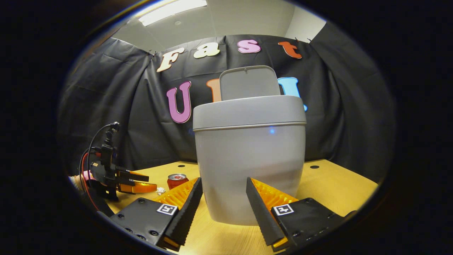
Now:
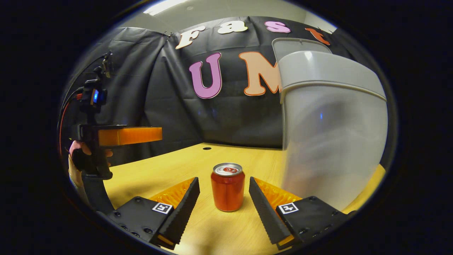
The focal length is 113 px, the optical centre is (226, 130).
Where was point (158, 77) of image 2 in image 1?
[140, 99]
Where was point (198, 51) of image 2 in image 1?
[174, 76]
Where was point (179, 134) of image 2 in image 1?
[158, 153]
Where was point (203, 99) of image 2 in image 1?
[177, 123]
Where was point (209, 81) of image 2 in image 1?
[181, 108]
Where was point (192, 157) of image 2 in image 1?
[168, 173]
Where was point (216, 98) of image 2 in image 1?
[188, 123]
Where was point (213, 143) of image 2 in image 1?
[187, 161]
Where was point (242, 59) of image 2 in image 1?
[209, 87]
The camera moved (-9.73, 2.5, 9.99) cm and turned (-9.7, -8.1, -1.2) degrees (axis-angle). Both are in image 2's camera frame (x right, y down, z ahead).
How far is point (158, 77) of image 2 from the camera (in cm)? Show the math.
Same point in image 1: (140, 99)
Lens distortion: too large to triangulate
Depth ~ 63.8 cm
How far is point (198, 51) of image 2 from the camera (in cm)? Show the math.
Same point in image 1: (174, 76)
Lens distortion: too large to triangulate
Depth ~ 59.0 cm
